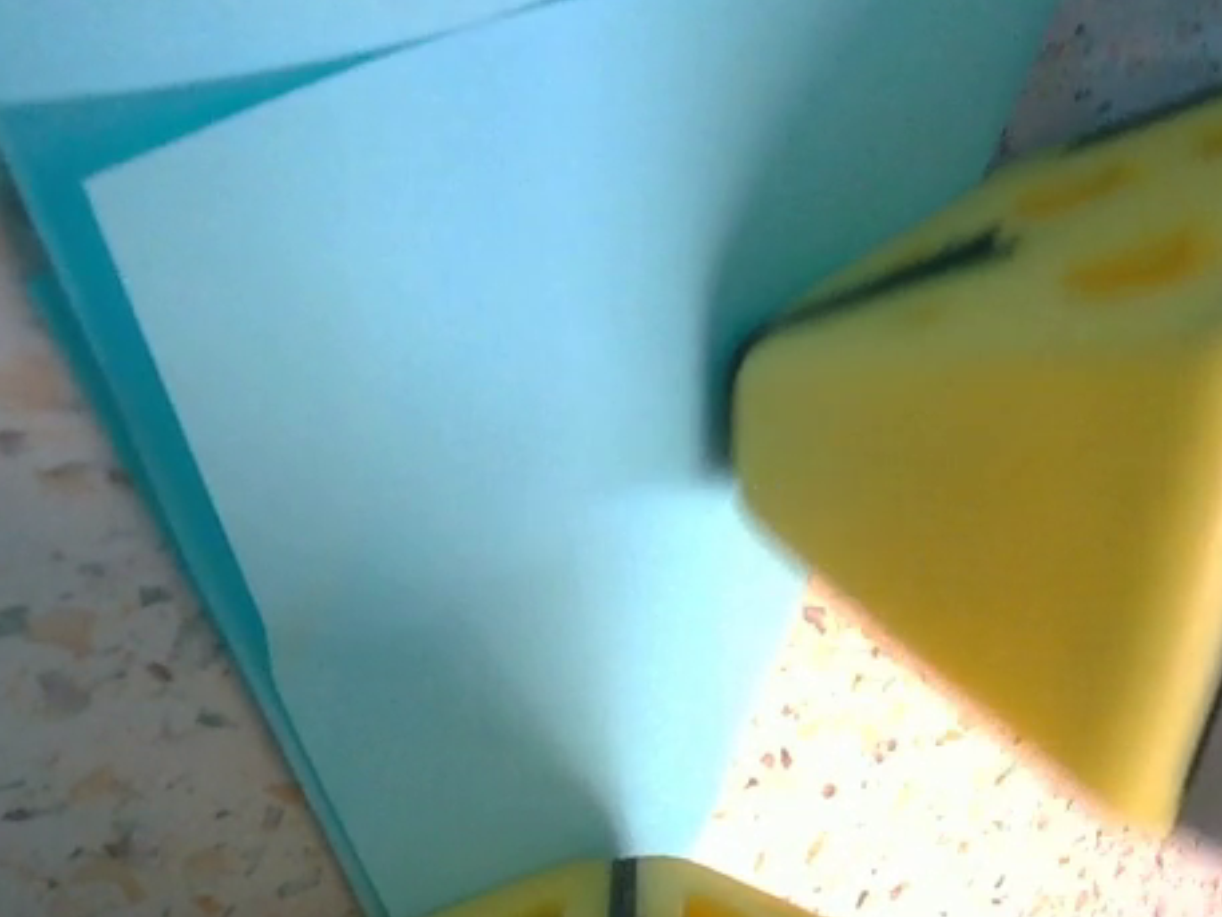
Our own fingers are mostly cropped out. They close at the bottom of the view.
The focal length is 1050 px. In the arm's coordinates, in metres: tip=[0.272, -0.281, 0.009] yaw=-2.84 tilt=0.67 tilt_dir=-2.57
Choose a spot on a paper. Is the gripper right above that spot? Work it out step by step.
Paper: at (474, 426)
Going straight down, the gripper lands at: (610, 906)
Error right in the picture ≈ -0.013 m
Error up in the picture ≈ 0.046 m
Picture right, in the arm's axes = (cos(yaw), sin(yaw)) = (cos(-2.84), sin(-2.84)) = (-0.955, -0.297)
Picture up, in the arm's axes = (-sin(yaw), cos(yaw)) = (0.297, -0.955)
Move = error right · picture right + error up · picture up = -0.013 · (-0.955, -0.297) + 0.046 · (0.297, -0.955) = (0.026, -0.040) m
New position = tip + move = (0.272, -0.281) + (0.026, -0.040) = (0.298, -0.321) m
Length of the move = √(0.026² + (-0.040)²) = 0.048 m
Lined up (within 0.02 m)? 0.048 ≥ 0.02, so no
